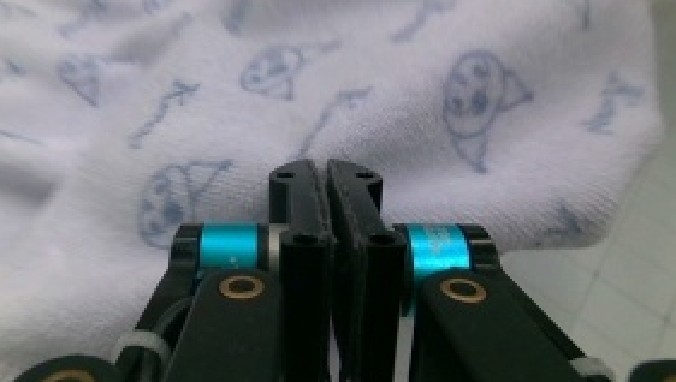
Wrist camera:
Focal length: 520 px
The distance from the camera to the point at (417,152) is 0.142 m.
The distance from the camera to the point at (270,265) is 0.085 m.
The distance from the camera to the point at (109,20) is 0.222 m.
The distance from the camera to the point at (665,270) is 0.198 m.
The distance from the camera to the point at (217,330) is 0.063 m.
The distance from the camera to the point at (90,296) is 0.113 m.
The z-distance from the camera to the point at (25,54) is 0.201 m.
